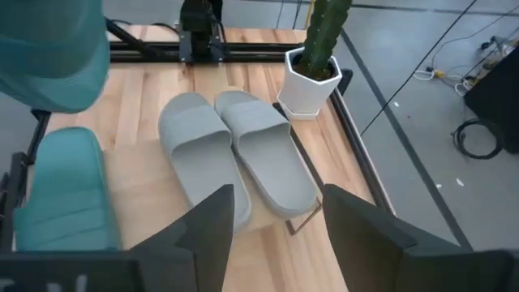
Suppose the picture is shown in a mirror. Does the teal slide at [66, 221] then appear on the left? no
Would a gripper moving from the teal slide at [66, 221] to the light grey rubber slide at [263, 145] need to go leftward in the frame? no
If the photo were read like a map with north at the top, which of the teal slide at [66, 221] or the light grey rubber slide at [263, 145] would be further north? the light grey rubber slide
